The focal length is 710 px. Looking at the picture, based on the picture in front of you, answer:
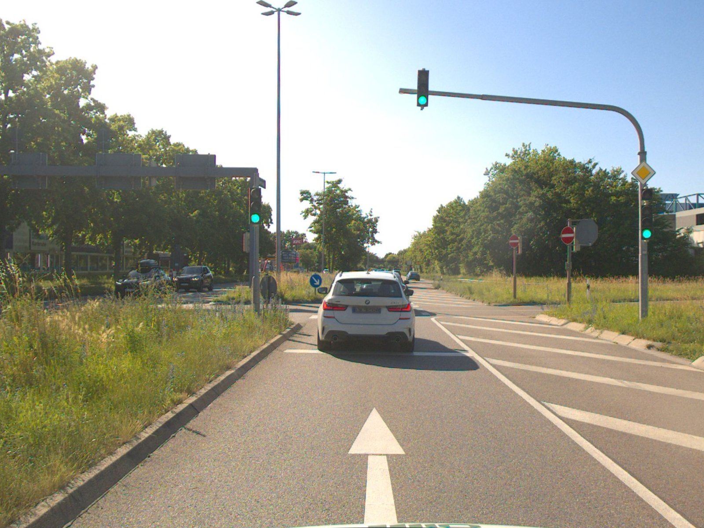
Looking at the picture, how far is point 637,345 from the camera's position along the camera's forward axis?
15.1m

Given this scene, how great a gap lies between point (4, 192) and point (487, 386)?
43966mm

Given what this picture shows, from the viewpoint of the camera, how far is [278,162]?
36885 mm

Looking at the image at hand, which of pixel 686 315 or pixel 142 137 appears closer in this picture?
pixel 686 315

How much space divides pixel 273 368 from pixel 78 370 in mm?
3704

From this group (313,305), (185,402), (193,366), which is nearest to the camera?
(185,402)

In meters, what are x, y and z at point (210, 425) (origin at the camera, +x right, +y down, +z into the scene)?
(-1.38, 1.49, 7.00)

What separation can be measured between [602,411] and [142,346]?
227 inches

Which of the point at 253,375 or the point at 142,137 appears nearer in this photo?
the point at 253,375

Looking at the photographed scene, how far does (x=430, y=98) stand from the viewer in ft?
55.0

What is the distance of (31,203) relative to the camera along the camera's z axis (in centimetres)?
4379

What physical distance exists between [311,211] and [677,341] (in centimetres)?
6333

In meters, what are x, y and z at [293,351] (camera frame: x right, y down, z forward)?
(-1.06, 1.52, 13.05)

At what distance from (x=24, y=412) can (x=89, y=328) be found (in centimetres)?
415

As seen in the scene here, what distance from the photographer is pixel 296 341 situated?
48.7ft

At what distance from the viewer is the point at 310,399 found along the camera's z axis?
8336 millimetres

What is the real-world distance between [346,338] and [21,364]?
5.62 meters

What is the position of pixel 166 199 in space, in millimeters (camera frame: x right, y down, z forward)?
(-19636, -6493, 76609)

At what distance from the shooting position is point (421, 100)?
16714 millimetres

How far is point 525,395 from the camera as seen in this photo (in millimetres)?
8690

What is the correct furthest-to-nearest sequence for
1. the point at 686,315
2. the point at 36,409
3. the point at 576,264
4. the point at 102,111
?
the point at 576,264 > the point at 102,111 > the point at 686,315 > the point at 36,409

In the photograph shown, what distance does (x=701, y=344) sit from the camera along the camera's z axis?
44.3 ft

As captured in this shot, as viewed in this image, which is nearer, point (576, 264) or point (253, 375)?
point (253, 375)
